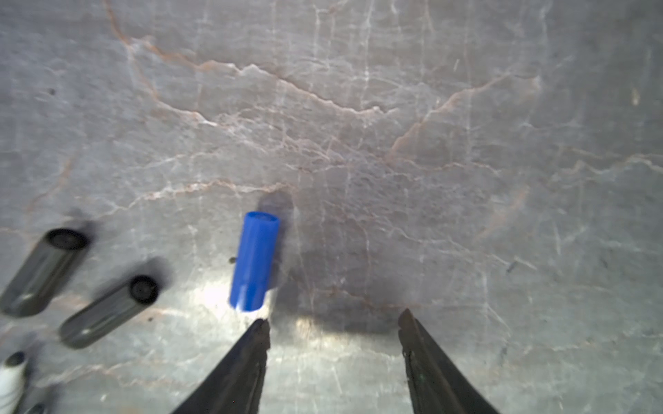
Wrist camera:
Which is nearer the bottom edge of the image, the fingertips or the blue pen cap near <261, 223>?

The fingertips.

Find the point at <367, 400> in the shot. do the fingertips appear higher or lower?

Higher.

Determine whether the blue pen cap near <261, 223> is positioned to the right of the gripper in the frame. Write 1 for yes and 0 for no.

0

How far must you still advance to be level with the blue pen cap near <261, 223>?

Approximately 12 mm.

